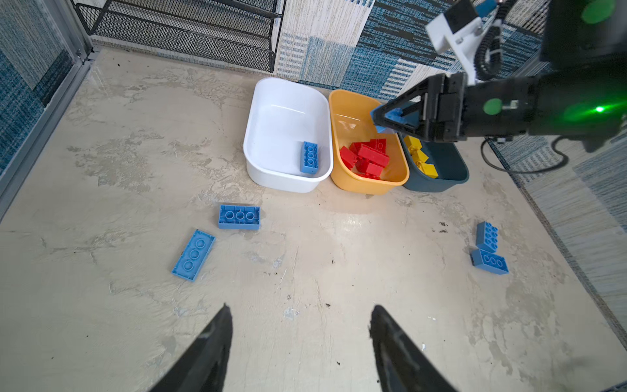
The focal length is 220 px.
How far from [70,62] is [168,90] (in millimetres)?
232

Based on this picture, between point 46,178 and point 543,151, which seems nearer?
point 46,178

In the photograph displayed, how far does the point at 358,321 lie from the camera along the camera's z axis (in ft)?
1.13

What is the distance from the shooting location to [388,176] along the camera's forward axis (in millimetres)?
499

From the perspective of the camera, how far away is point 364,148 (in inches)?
18.05

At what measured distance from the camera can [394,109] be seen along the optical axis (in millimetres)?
284

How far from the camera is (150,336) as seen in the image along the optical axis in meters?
0.27

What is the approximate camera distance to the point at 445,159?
1.846ft

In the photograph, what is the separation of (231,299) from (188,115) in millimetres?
348

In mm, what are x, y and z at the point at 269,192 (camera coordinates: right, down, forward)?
(-61, 6, 414)

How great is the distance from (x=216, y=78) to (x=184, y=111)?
0.426 ft

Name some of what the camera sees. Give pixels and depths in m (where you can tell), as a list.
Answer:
- teal tub [441, 183]: 0.476 m
- white tub [258, 101]

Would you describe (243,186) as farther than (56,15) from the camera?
No

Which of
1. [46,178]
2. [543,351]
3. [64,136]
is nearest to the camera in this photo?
[46,178]

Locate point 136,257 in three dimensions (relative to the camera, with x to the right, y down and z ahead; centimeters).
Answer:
(-23.0, 9.0, 30.6)

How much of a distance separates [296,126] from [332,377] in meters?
0.44

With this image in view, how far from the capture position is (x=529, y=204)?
0.67 metres

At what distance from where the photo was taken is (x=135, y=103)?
0.43 m
